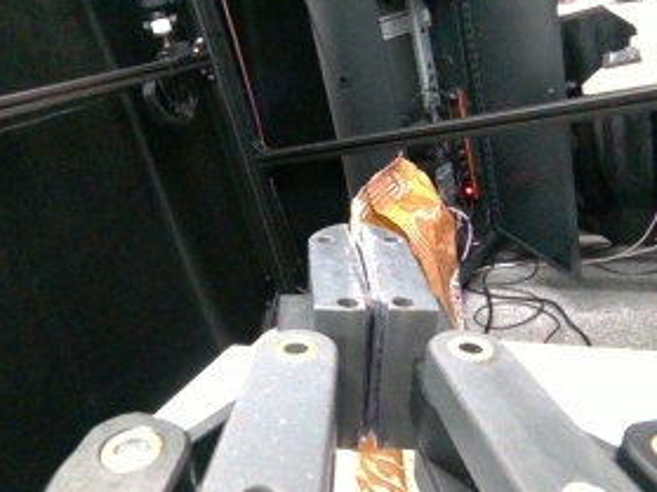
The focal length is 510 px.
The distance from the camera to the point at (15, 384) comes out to 1.0 metres.
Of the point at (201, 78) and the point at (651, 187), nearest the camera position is the point at (201, 78).
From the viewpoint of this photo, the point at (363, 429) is 0.1 metres away.
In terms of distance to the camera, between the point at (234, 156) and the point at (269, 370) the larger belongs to the point at (234, 156).
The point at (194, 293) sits 1.4 metres from the camera.
